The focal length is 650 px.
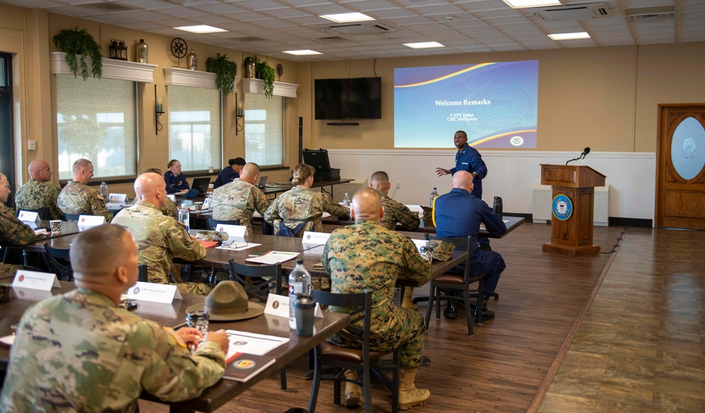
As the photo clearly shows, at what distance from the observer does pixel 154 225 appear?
387cm

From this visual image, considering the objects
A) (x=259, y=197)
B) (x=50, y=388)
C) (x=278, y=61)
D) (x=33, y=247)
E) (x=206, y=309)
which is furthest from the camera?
(x=278, y=61)

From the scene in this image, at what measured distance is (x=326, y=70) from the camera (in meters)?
13.9

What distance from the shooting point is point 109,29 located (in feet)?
30.4

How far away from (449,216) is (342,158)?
867 centimetres

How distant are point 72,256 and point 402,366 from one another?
88.9 inches

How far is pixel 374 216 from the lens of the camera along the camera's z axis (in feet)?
11.6

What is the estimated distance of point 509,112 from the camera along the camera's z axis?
40.4ft

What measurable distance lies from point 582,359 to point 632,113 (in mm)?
8116

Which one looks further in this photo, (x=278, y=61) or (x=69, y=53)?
(x=278, y=61)

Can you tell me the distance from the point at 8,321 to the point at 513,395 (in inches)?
110

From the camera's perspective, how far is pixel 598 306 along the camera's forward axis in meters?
5.97

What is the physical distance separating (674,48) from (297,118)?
7478 mm

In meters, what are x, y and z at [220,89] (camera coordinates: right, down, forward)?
(-2.35, -2.08, 11.54)

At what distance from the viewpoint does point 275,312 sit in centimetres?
283

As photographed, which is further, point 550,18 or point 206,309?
point 550,18

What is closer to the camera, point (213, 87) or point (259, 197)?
point (259, 197)

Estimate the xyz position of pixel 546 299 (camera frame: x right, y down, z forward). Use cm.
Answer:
(189, 90, 631)

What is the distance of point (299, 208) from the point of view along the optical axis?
5930 mm

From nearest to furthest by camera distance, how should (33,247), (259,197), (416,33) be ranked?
(33,247) < (259,197) < (416,33)

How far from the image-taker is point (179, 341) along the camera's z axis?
2043 millimetres

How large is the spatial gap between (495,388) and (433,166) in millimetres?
9205

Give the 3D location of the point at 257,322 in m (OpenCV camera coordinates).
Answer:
(-0.40, 0.48, 2.71)
